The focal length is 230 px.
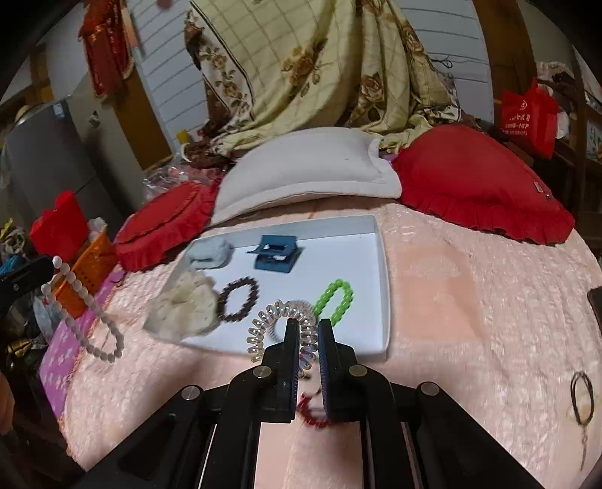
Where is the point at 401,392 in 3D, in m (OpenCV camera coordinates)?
(0.035, 0.045, 0.069)

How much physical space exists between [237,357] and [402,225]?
0.944ft

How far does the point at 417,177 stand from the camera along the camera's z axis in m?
0.364

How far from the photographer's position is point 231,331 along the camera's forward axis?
278mm

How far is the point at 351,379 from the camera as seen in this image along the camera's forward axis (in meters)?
0.075

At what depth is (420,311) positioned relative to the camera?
22.8cm

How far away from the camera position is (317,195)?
39.4cm

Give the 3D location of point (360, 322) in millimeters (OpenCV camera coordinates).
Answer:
(63, 61, 243)

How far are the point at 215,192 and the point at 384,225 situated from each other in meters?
0.358

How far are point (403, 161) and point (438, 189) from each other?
0.137 m

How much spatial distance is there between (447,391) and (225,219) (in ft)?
1.537

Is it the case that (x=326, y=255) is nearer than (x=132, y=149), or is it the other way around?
(x=326, y=255)

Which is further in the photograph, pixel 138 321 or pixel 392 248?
pixel 138 321

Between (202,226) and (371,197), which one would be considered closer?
(371,197)

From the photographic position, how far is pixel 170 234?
423 mm

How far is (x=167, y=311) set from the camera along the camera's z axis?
0.941 feet

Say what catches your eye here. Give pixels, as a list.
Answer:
- clear spiral hair tie (280, 325)

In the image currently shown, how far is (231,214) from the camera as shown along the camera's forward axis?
0.449 meters
